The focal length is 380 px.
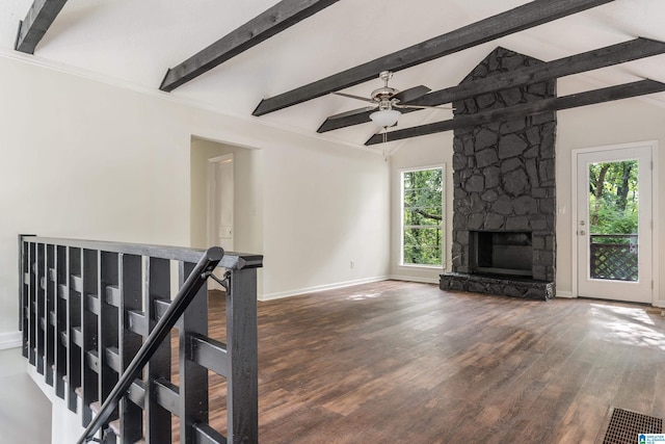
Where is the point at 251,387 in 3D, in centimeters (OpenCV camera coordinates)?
(-23, 48, 111)

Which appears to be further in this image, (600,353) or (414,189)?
(414,189)

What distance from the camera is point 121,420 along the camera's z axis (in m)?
1.61

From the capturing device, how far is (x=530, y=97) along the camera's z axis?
595 centimetres

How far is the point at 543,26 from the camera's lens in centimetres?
445

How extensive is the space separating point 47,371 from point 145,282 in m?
1.91

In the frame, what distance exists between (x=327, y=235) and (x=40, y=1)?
4673mm

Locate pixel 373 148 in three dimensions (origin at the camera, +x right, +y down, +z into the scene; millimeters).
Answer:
(803, -1444, 7523)

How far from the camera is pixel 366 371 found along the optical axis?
285cm

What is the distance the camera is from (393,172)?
7891 millimetres

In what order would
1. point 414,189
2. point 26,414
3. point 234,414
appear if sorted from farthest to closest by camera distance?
point 414,189, point 26,414, point 234,414

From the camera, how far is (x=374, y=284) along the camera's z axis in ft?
23.5

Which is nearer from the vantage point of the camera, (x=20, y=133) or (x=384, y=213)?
(x=20, y=133)

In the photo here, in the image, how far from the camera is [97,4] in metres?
3.35

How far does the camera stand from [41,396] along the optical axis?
352 cm

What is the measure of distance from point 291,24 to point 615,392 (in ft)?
11.5

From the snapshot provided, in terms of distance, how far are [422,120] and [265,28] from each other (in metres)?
4.60

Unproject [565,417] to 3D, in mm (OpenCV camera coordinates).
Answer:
(1306, 1094, 2152)

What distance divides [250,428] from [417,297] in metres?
4.97

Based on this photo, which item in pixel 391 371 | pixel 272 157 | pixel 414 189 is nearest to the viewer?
pixel 391 371

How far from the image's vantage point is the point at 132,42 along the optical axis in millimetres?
3828

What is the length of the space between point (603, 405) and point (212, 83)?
478 cm
